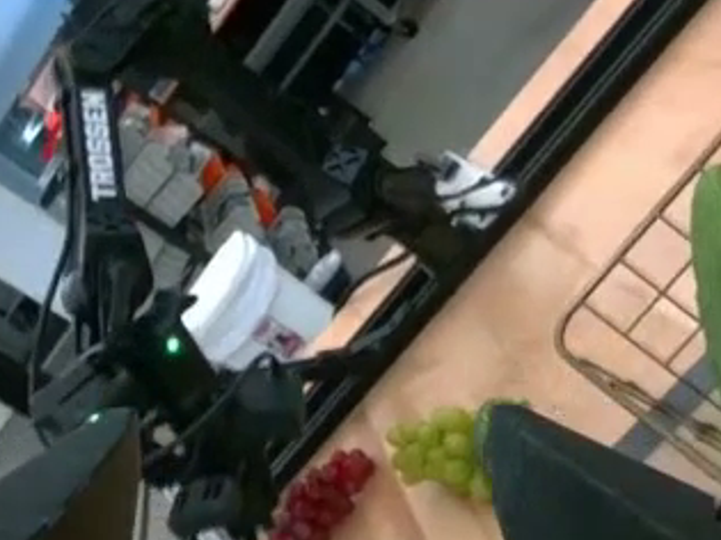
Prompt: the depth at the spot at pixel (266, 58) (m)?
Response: 4.283 m.

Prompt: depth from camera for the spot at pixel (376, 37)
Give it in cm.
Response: 445.3 cm.

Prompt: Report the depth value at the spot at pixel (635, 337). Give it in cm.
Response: 53.6 cm.

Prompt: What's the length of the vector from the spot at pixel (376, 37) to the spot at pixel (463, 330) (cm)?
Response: 400.8 cm.

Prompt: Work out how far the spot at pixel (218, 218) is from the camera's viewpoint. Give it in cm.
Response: 289.5 cm.

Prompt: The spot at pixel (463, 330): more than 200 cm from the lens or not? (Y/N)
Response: N.

